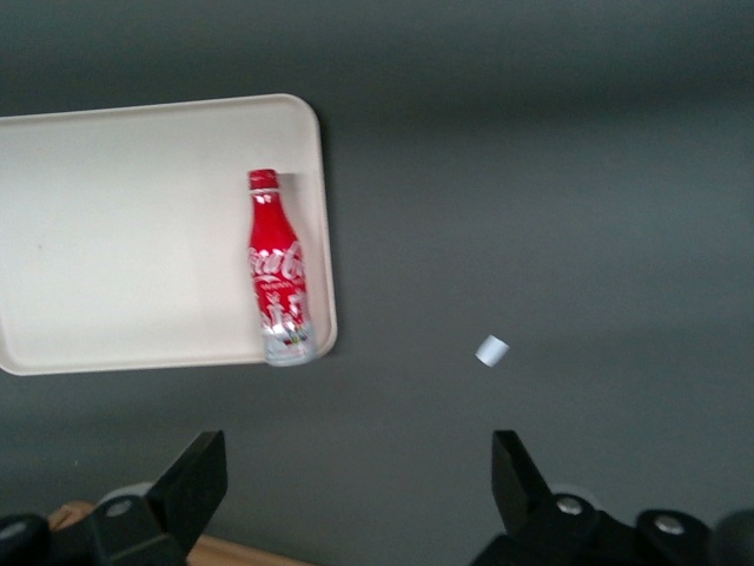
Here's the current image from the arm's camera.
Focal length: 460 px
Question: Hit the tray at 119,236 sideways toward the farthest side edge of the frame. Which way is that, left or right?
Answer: Right

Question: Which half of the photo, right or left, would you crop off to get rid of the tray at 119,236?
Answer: Left

